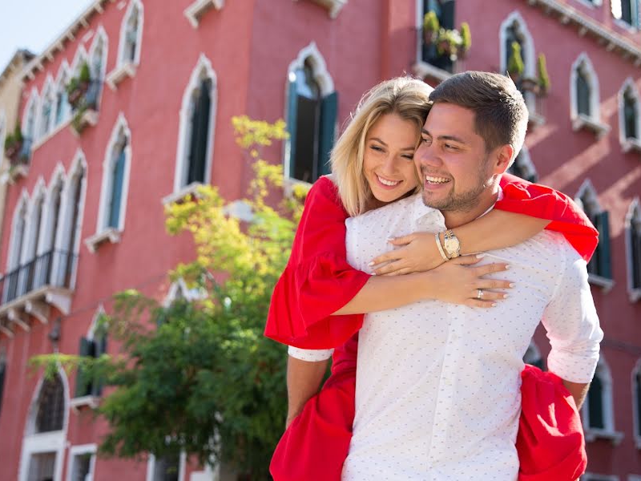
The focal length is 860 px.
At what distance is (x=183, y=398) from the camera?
743 centimetres

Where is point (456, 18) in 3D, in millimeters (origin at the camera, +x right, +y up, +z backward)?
(2084, 3400, -13248)

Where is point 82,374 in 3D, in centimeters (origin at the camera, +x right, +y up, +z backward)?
(-229, -129, -827)

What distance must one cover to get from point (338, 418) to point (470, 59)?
38.5 feet

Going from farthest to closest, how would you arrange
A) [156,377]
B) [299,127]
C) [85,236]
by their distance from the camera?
[85,236]
[299,127]
[156,377]

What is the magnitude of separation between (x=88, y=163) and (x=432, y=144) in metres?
13.1

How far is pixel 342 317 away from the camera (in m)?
2.17

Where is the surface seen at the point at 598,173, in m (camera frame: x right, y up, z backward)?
(4.84, 1.16, -15.04)

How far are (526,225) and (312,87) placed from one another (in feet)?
30.5

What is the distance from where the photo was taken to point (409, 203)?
2.30m

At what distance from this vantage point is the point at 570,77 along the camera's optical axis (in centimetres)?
1508

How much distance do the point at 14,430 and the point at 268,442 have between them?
32.1 feet

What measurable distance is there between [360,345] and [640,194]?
14811mm

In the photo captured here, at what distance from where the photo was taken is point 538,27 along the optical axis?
48.9 ft

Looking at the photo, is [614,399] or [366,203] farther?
[614,399]

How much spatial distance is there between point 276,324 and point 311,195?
1.30 ft

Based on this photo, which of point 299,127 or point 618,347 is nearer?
point 299,127

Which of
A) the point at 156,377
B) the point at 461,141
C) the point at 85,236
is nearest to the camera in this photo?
the point at 461,141

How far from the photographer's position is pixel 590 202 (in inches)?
584

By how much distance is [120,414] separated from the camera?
730cm

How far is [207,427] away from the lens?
752cm

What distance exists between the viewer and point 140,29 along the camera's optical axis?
13.9 meters

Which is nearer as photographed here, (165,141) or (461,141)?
(461,141)
